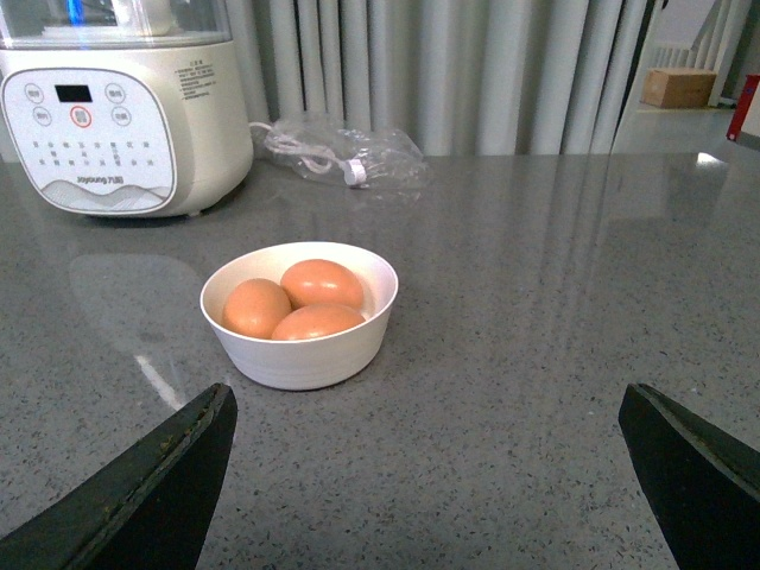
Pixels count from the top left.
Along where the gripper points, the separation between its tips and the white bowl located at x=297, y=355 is 12.1 centimetres.
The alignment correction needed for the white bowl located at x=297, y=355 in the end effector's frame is 5.2 centimetres to the left and 8.3 centimetres down.
